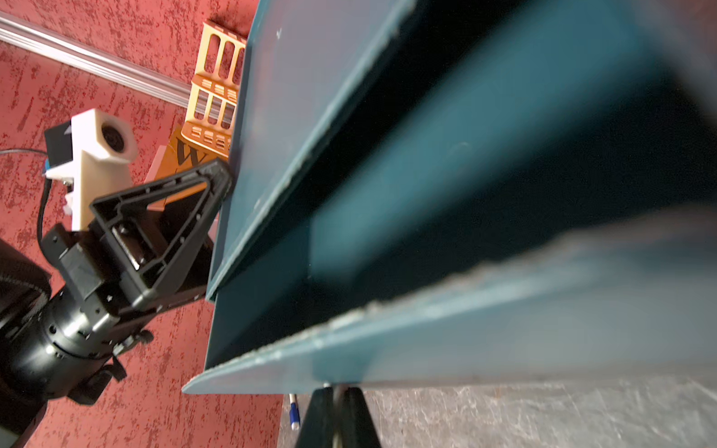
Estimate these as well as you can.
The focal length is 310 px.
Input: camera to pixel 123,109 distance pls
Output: 587 mm
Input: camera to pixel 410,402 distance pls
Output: 322 mm
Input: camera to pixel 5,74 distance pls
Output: 499 mm
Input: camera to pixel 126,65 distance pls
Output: 575 mm
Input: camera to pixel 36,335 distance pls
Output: 181 mm
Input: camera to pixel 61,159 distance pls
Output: 195 mm
